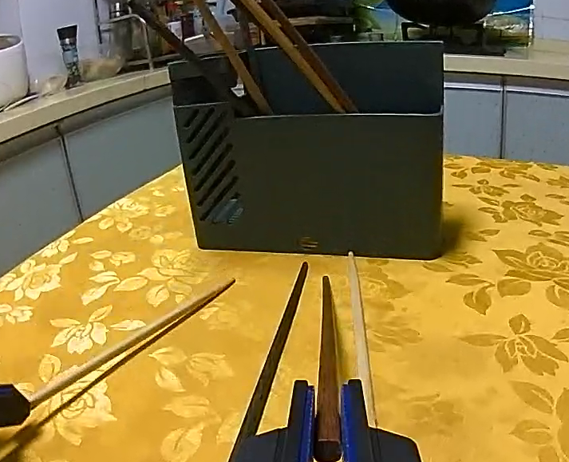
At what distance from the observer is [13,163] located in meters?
0.809

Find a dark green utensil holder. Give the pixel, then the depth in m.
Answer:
[322, 176], 0.366 m

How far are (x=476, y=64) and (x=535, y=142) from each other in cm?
21.3

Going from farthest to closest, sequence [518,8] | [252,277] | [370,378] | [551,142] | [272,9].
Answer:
[518,8]
[551,142]
[252,277]
[272,9]
[370,378]

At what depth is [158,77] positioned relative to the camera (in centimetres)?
115.8

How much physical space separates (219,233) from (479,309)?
0.729ft

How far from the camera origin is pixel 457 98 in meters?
1.008

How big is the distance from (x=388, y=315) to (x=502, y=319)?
2.91 inches

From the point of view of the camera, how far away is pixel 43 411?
24.8 centimetres

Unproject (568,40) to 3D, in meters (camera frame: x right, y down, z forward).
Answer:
(0.876, -0.630, 1.287)

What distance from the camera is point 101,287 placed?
15.14 inches

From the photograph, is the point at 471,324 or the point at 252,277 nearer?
the point at 471,324

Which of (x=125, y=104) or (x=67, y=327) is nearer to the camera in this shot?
(x=67, y=327)

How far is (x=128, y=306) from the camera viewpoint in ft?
1.150

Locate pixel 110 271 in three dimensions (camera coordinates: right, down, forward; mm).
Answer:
(-152, 33, 410)

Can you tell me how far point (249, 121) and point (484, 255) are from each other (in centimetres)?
21.0

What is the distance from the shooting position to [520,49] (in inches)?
50.65

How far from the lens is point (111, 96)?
1.020m

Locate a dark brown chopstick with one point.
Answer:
(326, 360)
